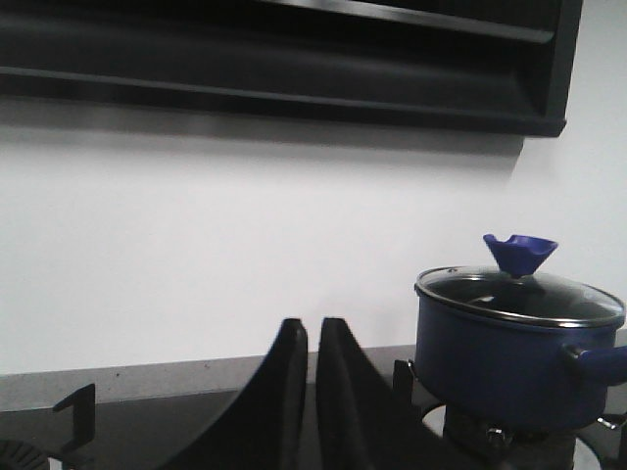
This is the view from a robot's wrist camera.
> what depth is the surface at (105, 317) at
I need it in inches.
22.8 in.
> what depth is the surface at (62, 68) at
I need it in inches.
19.0 in.
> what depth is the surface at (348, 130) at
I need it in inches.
25.2 in.
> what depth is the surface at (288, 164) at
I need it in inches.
24.5 in.
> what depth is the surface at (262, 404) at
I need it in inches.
3.0 in.
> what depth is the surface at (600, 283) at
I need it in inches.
31.2 in.
